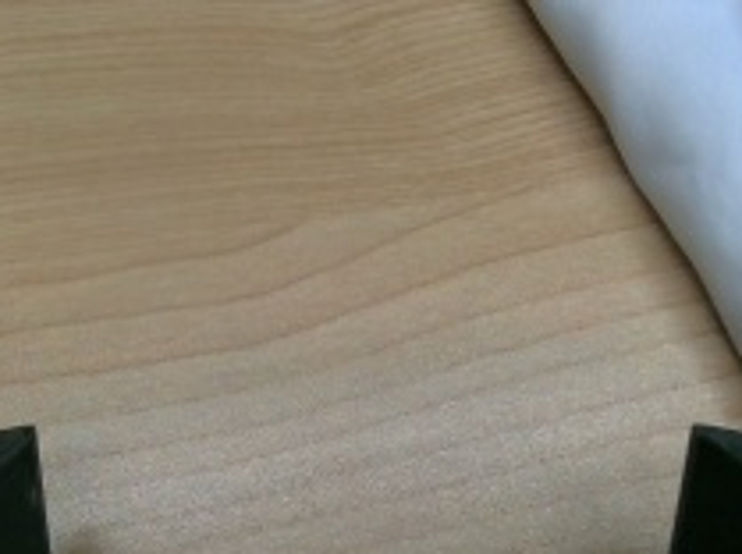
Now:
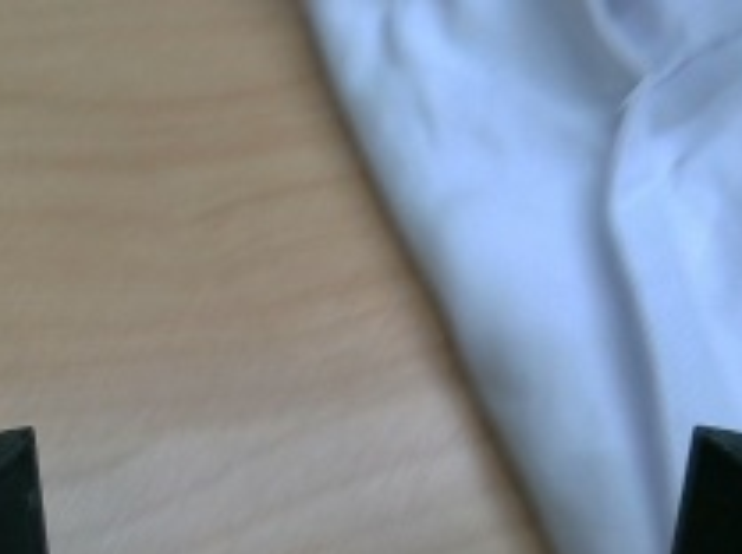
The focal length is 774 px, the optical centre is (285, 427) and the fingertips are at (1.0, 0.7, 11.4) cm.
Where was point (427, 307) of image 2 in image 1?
[579, 105]
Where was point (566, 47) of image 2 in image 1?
out of view
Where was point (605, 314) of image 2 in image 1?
out of view
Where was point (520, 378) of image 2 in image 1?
[686, 145]
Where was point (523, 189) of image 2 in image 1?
out of view
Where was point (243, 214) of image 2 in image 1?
[385, 27]
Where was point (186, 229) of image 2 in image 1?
[326, 41]
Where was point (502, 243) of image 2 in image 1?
[661, 16]
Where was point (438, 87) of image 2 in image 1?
out of view
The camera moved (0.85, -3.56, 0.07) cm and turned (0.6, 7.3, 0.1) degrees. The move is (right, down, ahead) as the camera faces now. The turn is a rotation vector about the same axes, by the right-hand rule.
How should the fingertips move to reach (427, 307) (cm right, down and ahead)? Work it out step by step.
In image 1: (579, 105)
Lens distortion: small
With the camera's turn undone = (579, 105) rotated by (-0.6, -7.3, -0.1) degrees = (469, 126)
Shift in y = 126 − 307 = -181 px
Pixels from centre = 126 − 427 = -301 px
Depth = (focal length × move down − pixels from centre × move ahead) ÷ shift = (774 × (-3.56) − (-301) × 0.07) ÷ (-181) = (-2755.44 − (-21.07)) ÷ (-181) = -2734.37 ÷ (-181) = 15.1 cm
Right of the camera = (x − centre x) × depth ÷ focal length = (427 − 285) × 15.1 ÷ 774 = 2.8 cm
Down from the camera = (y − centre y) × depth ÷ focal length = (307 − 427) × 15.1 ÷ 774 = -2.3 cm
From the fingertips = (right, down, depth) − fingertips = (2.8, -2.3, 15.1) − (1.0, 0.7, 11.4) = (1.8, -3.0, 3.7) cm
Would the fingertips close on that exact spot? no
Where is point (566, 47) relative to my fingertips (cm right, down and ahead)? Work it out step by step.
In image 1: out of view, so can't triangulate
Depth by eye ≈ 15.0 cm
Right of the camera = (x − centre x) × depth ÷ focal length = (566 − 285) × 15.0 ÷ 774 = 5.4 cm
Down from the camera = (y − centre y) × depth ÷ focal length = (47 − 427) × 15.0 ÷ 774 = -7.4 cm
From the fingertips = (right, down, depth) − fingertips = (5.4, -7.4, 15.0) − (1.0, 0.7, 11.4) = (4.4, -8.1, 3.6) cm
Would the fingertips close on that exact spot? no
